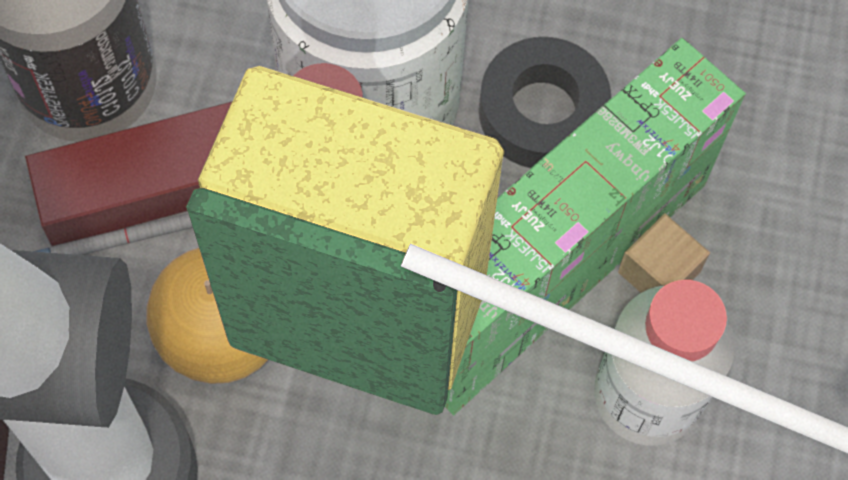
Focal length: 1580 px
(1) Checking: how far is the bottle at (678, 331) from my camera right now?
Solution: 61.8 centimeters.
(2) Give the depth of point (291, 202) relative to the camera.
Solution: 35.1 centimeters.
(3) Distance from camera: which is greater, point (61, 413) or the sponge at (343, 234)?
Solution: Point (61, 413).
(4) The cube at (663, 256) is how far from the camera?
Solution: 71.1 centimeters.
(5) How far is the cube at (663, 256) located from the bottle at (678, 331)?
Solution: 9.7 centimeters.
